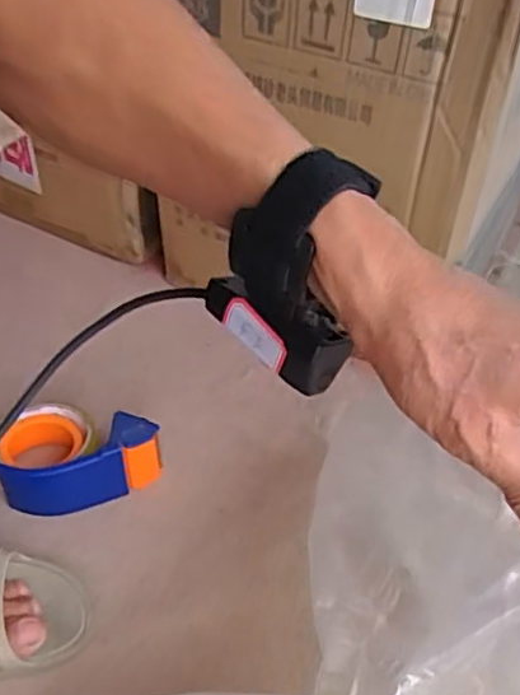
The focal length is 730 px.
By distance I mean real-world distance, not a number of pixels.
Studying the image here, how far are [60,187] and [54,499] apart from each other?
0.384 meters

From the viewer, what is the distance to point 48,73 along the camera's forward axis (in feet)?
1.073

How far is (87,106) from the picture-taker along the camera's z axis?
1.079ft

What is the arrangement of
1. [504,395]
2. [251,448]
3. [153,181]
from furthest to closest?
[251,448]
[153,181]
[504,395]

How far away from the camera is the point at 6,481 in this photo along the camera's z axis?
1.981ft

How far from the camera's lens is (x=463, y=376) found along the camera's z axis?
0.273m

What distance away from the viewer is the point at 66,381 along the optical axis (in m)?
0.769

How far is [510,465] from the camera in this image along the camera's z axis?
0.277m

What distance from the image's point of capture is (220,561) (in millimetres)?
608

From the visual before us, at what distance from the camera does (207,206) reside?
322mm

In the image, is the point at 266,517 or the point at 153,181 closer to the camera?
the point at 153,181

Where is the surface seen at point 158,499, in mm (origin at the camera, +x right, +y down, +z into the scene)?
(-93, 141, 658)

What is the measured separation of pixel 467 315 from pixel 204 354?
51.5 cm

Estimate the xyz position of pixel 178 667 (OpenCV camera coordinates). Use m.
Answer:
(-0.064, 0.248, 0.532)

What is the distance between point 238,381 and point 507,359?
19.43 inches

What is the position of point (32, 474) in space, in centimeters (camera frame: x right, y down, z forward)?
(-18.6, 10.5, 59.6)

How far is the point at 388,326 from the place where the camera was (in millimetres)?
279

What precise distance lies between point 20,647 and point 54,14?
1.328 feet

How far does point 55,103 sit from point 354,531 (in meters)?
0.338

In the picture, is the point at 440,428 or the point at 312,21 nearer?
the point at 440,428

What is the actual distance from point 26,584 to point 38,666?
69 millimetres

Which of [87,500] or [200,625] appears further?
[87,500]

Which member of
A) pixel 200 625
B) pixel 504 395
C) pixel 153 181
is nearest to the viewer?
pixel 504 395
